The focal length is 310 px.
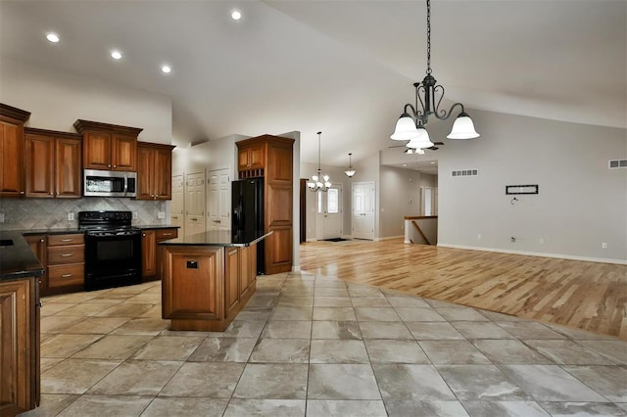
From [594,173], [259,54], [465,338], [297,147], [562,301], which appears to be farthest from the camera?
[594,173]

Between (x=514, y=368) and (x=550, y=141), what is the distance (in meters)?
7.06

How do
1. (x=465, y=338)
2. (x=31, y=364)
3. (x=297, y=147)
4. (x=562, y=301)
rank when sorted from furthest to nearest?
1. (x=297, y=147)
2. (x=562, y=301)
3. (x=465, y=338)
4. (x=31, y=364)

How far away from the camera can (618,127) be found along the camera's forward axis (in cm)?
646

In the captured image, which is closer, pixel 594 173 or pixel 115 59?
pixel 115 59

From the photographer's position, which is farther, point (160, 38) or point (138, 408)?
point (160, 38)

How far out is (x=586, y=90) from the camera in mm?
4457

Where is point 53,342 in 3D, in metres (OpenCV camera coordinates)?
(-2.29, 1.18, 2.76)

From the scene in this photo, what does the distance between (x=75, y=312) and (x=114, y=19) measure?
3429 mm

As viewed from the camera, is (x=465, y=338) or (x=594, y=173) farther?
(x=594, y=173)

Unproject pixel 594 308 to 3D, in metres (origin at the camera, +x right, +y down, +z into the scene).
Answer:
(3.35, 1.20, 3.74)

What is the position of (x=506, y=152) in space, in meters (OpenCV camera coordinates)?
(4.97, -1.45, 8.04)

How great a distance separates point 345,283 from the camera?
4.88 m

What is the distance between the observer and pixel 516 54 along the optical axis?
3781mm

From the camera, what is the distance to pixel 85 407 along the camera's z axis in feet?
6.09

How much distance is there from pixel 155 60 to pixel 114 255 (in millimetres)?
2881

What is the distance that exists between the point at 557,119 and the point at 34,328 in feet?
30.4

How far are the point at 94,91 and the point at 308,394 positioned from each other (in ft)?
17.3

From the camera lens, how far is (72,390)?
2.04m

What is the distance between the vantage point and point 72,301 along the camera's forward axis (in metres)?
3.93

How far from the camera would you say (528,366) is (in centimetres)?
237

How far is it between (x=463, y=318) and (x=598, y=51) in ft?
10.3

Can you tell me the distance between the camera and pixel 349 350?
261cm
